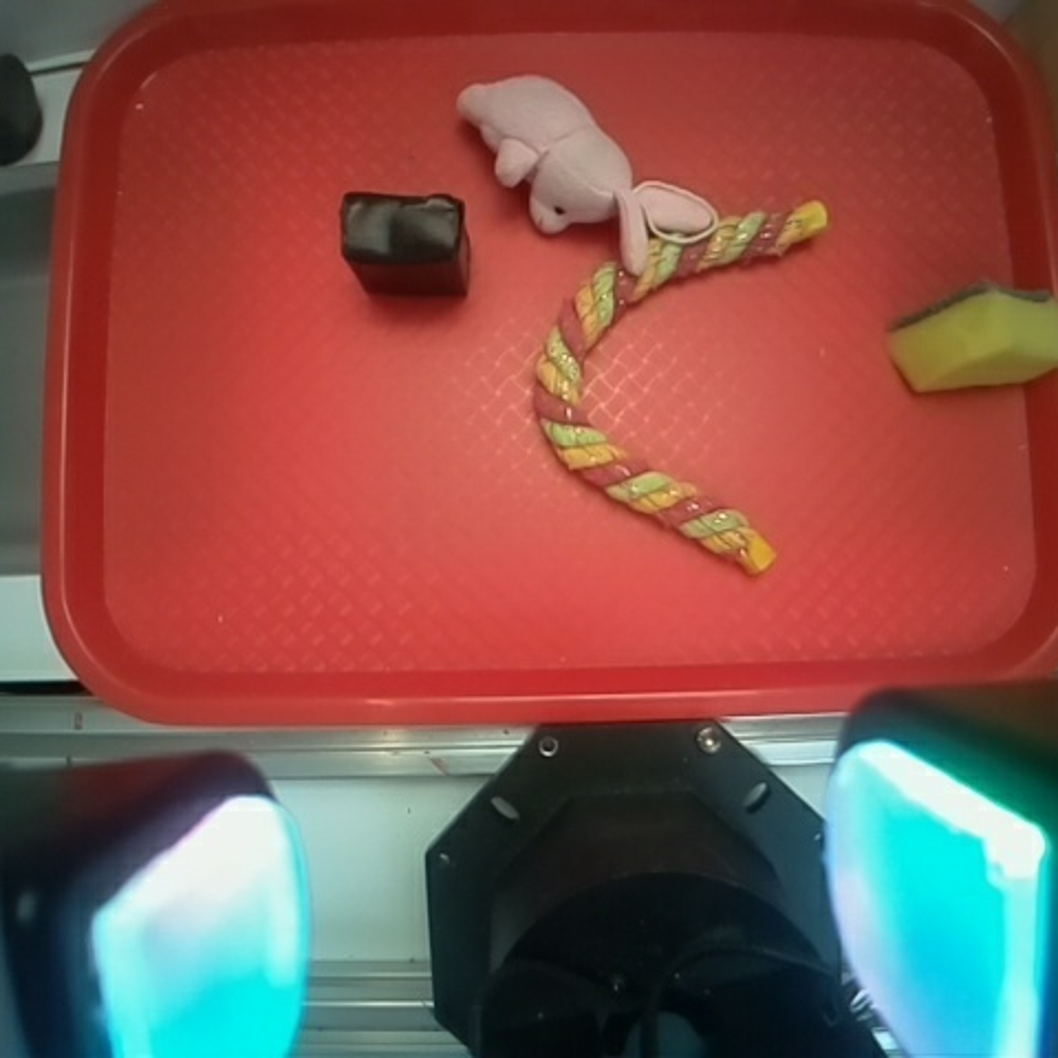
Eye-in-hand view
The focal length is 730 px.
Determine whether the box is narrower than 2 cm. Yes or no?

no

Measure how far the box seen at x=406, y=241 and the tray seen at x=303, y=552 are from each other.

The distance separating the box and the tray is roughly 12.2 cm.

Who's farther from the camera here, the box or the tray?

Between the box and the tray, the object deeper in the scene is the tray.

